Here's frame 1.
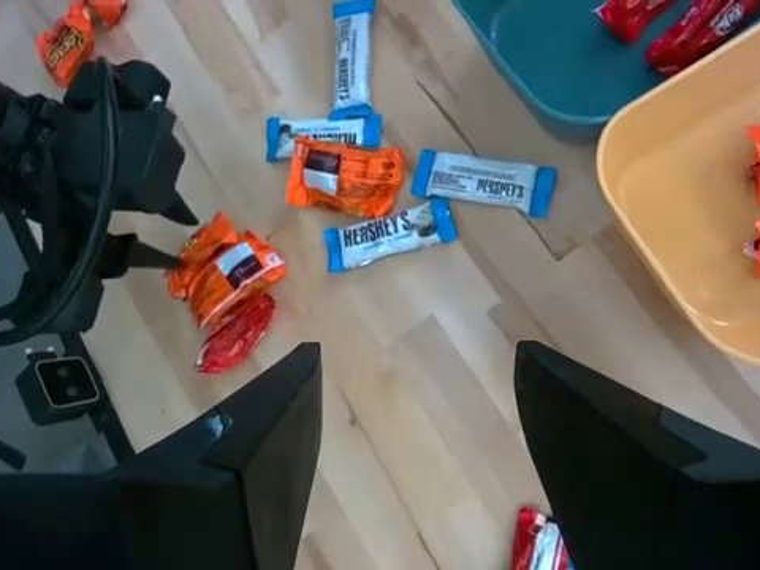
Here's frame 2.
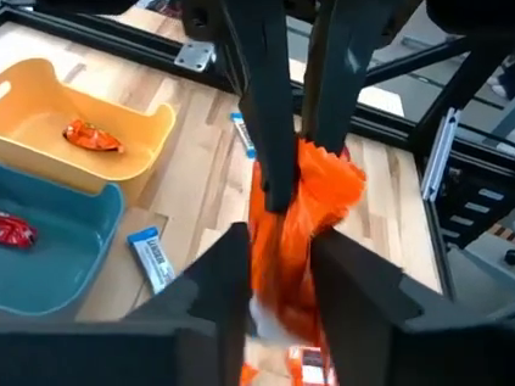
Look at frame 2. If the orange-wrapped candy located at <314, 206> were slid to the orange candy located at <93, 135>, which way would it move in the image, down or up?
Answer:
up
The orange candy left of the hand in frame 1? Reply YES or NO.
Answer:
YES
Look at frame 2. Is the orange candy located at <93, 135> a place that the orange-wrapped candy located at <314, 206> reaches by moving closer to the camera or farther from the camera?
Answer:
farther
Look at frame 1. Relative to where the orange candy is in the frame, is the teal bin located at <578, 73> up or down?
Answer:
up
